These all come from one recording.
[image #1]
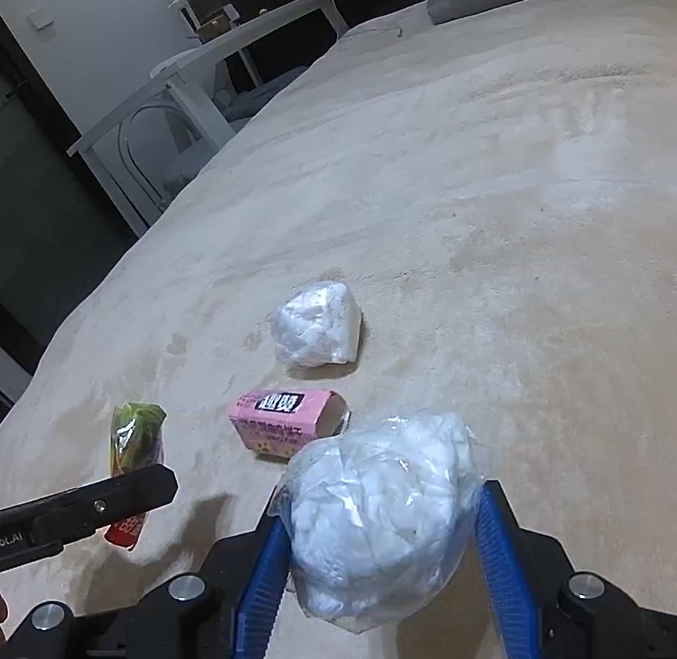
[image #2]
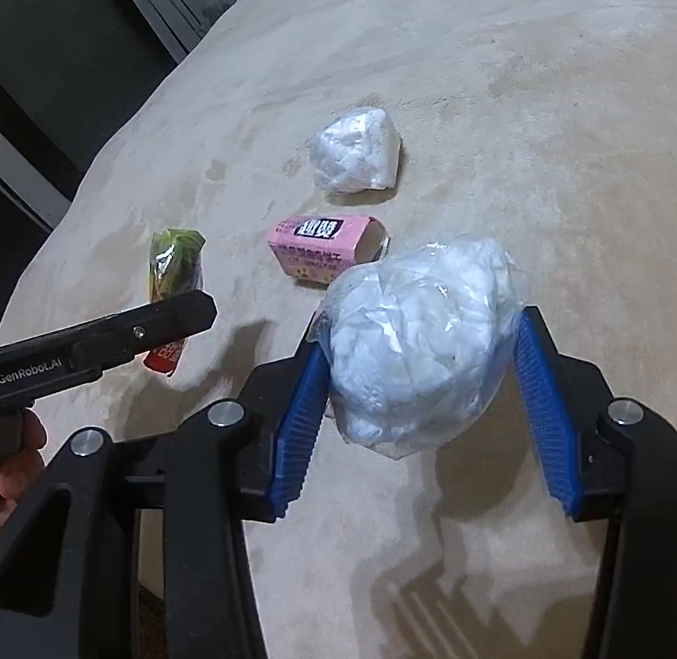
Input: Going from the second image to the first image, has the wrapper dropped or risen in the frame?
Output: dropped
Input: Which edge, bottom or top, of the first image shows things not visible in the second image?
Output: top
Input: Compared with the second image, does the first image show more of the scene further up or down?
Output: up
